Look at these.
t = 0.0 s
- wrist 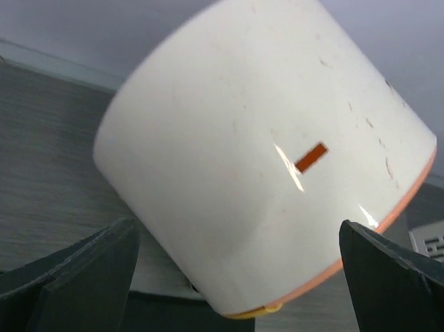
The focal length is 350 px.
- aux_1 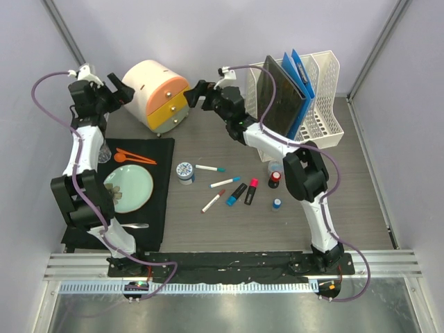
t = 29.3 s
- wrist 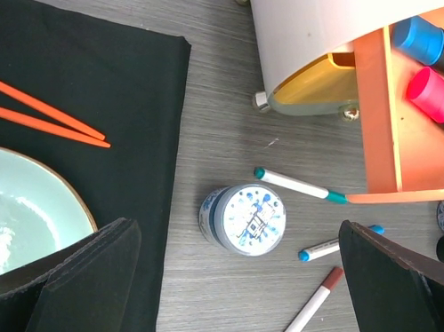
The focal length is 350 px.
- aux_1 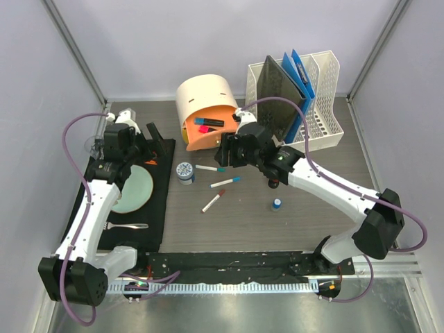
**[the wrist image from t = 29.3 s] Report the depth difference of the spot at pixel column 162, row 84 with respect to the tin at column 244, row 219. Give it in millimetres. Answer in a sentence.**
The camera's distance to the spot at pixel column 162, row 84 is greater than its distance to the tin at column 244, row 219 by 52 mm.

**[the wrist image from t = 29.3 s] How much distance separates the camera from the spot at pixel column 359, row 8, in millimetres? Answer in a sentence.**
The spot at pixel column 359, row 8 appears at a camera distance of 202 mm.

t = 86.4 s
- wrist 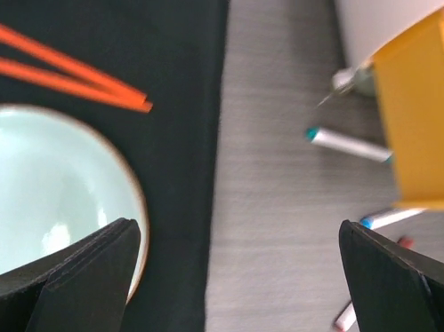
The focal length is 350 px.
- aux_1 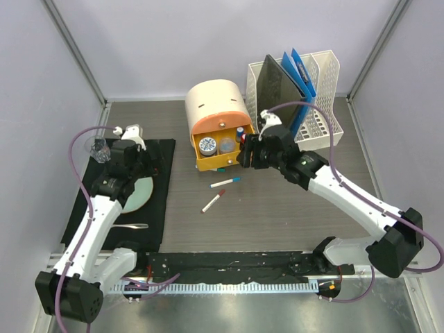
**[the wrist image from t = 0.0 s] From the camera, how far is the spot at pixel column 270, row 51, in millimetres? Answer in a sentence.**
The camera is separated from the spot at pixel column 270, row 51 by 217 mm.

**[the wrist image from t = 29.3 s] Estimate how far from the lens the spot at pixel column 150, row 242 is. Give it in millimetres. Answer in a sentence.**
The estimated depth of the spot at pixel column 150, row 242 from the camera is 329 mm.

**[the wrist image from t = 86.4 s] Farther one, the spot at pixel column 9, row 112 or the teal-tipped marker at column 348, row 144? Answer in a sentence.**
Of the two, the spot at pixel column 9, row 112 and the teal-tipped marker at column 348, row 144, the farther is the teal-tipped marker at column 348, row 144.

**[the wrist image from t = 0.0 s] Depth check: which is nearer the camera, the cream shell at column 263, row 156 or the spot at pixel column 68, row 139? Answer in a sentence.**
Depth-wise, of the cream shell at column 263, row 156 and the spot at pixel column 68, row 139, the nearer is the cream shell at column 263, row 156.

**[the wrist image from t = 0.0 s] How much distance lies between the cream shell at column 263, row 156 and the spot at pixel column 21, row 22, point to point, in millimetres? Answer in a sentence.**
Measured point to point, the cream shell at column 263, row 156 and the spot at pixel column 21, row 22 are 337 mm apart.

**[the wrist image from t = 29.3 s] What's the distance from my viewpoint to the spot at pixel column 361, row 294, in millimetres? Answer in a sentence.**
The distance from the camera to the spot at pixel column 361, row 294 is 118 mm.

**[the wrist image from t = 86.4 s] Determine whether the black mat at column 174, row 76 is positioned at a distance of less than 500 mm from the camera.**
yes

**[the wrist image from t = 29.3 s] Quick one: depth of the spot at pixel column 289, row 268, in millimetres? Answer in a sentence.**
Seen from the camera, the spot at pixel column 289, row 268 lies at a depth of 385 mm.

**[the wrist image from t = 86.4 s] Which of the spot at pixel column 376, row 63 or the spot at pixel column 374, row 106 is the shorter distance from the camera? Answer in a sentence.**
Looking at the spot at pixel column 376, row 63 and the spot at pixel column 374, row 106, the camera sits closer to the spot at pixel column 376, row 63.

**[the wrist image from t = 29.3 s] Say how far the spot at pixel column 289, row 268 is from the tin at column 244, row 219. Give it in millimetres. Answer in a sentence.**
The spot at pixel column 289, row 268 and the tin at column 244, row 219 are 123 mm apart.

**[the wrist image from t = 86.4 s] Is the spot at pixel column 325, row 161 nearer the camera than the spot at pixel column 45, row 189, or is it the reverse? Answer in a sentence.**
Between the spot at pixel column 45, row 189 and the spot at pixel column 325, row 161, the nearer to the camera turns out to be the spot at pixel column 45, row 189.

